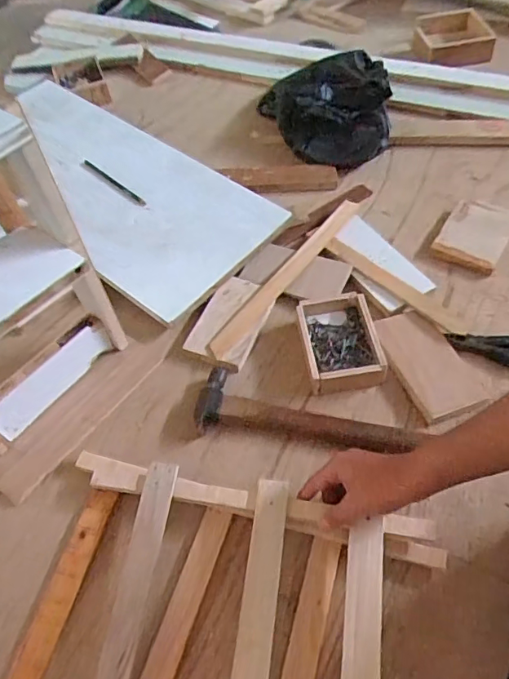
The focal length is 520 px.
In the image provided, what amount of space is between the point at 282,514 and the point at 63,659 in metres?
0.270

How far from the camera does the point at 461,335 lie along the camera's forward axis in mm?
704

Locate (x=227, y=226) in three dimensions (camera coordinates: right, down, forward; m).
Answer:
(-0.045, -0.187, 0.867)

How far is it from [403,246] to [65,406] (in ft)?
1.837

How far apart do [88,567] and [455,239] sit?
2.237 ft

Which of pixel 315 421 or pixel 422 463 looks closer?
pixel 422 463

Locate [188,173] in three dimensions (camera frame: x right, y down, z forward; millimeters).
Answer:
(-112, -284, 897)

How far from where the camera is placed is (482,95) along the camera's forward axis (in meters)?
1.040

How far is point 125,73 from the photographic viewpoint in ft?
4.214

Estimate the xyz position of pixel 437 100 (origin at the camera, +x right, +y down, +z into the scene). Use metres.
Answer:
(0.367, -0.478, 1.050)

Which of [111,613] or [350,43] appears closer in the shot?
[111,613]

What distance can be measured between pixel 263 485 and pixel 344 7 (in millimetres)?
1294

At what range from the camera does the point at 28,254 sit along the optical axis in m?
0.588

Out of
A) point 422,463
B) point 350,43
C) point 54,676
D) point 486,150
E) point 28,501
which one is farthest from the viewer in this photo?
point 350,43

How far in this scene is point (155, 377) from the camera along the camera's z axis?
2.340 ft

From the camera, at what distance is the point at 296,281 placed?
78.9 cm

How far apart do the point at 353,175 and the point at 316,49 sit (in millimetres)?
433

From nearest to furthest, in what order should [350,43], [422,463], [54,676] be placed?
[422,463], [54,676], [350,43]

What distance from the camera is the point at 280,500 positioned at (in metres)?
0.566

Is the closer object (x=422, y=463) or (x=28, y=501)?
(x=422, y=463)

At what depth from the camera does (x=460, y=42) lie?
1.136 meters

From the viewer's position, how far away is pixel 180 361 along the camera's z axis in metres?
0.723

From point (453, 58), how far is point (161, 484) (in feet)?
3.485
